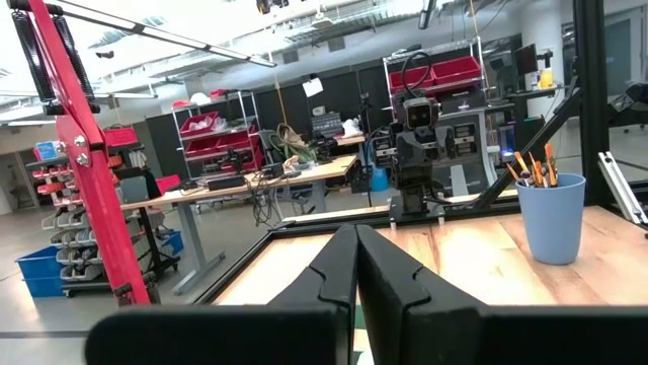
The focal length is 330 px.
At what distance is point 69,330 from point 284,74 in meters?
4.215

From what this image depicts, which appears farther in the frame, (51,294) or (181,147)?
(181,147)

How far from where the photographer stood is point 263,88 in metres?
5.130

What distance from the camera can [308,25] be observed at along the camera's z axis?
194.46 inches

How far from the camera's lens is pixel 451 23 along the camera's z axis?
15.866 ft

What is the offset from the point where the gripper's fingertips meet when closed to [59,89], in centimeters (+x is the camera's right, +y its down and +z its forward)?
(-20.8, -9.0, 13.0)

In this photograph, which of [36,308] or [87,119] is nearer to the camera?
[87,119]

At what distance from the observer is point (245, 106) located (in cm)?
512.9

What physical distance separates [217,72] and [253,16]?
3.888ft

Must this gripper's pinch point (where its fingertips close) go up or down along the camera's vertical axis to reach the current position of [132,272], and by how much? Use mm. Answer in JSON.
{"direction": "down", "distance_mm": 54}

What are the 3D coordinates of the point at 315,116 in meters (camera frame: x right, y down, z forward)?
(-0.166, -1.011, 4.798)

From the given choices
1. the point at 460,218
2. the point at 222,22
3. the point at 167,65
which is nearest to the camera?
the point at 460,218

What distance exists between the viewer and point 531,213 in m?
0.479

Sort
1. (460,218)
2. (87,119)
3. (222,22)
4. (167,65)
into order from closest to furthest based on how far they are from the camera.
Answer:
(87,119) < (460,218) < (222,22) < (167,65)

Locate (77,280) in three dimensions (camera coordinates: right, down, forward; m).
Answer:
(-2.244, 0.854, 2.919)

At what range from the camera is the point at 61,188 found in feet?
9.479

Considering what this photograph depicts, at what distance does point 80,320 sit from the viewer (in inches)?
97.06

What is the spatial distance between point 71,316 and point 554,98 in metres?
5.111

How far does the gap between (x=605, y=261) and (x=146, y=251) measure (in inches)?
123.68

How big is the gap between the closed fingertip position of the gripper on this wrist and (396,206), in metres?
0.748

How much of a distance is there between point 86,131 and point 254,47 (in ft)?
17.504

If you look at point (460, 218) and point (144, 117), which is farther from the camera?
point (144, 117)

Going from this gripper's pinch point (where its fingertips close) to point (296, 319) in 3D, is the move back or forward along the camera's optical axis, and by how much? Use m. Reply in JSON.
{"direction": "back", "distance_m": 0.074}

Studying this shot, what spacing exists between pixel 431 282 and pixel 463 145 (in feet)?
1.879

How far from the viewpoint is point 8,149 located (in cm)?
499.4

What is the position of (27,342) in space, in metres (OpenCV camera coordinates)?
(-2.108, 1.105, 2.295)

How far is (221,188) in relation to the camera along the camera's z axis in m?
2.350
